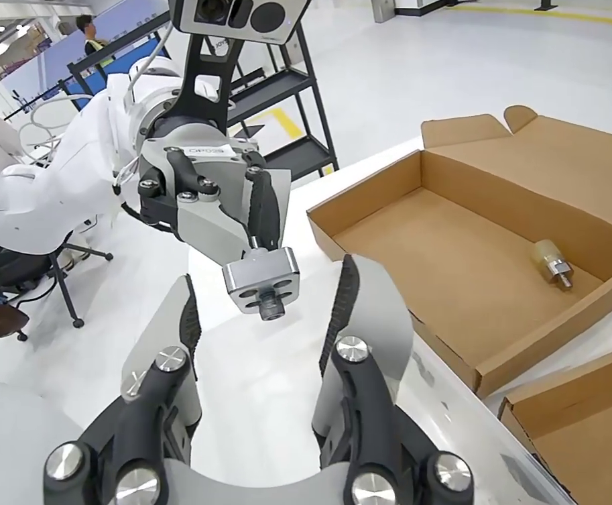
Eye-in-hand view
Work out how far the threaded cylinder at x=552, y=263 is from the camera's viewpoint. Report lengths in cm.
Answer:
37.3 centimeters
What's the range from the camera to pixel x=520, y=319? Report lengths in cm.
Answer:
35.8 centimeters
What's the distance from my viewpoint to pixel x=342, y=129? Report lengths in cm.
Answer:
241.0 centimeters
Give an estimate of the distance between pixel x=161, y=441 and the threaded cylinder at x=552, y=263. Report lengths in cm.
Answer:
43.2 centimeters
which of pixel x=161, y=441 and pixel x=51, y=204 does the camera see from farther away
Answer:
pixel x=51, y=204
Calculate the distance from pixel x=51, y=204 to pixel x=439, y=324. Report lengths in cm.
Answer:
45.6 centimeters
